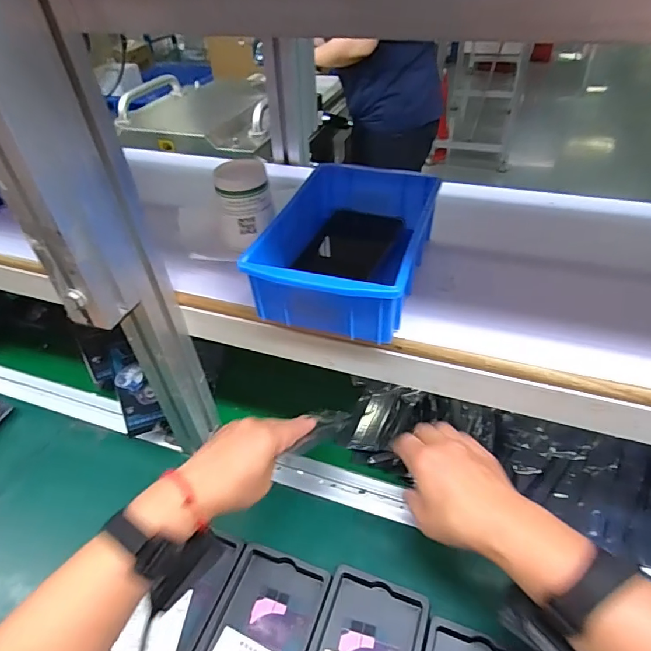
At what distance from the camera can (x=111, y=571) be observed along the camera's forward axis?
12.81 inches

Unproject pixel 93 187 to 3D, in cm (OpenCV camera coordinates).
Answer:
(-16.6, -9.8, 32.8)

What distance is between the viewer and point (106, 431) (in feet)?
1.935

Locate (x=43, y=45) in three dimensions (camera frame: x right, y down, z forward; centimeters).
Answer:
(-16.7, -16.6, 27.2)

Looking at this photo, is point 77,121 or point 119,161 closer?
point 77,121

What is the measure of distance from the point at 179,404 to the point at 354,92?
3.993 ft

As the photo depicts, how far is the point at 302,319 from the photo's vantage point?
385 millimetres

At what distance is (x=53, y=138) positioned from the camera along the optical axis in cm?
29.1

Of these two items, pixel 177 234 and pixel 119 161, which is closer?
pixel 119 161

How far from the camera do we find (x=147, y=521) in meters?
0.348

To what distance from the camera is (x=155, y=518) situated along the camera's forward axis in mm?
351

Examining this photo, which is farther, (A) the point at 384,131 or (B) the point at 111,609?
(A) the point at 384,131

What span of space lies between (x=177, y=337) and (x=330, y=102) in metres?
1.366

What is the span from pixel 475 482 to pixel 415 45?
126.1 centimetres

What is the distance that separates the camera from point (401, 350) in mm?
381

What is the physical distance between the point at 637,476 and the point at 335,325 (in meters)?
0.369

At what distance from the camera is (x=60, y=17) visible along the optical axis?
28.0 cm

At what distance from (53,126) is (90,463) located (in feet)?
1.366

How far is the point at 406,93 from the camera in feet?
4.375

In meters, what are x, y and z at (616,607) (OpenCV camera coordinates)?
(0.182, 0.176, 0.287)

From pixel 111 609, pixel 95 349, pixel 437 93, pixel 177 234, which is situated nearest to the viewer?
pixel 111 609

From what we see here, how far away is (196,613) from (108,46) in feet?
5.545

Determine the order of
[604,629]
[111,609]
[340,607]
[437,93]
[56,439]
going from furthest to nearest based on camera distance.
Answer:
[437,93] > [56,439] > [340,607] > [111,609] > [604,629]
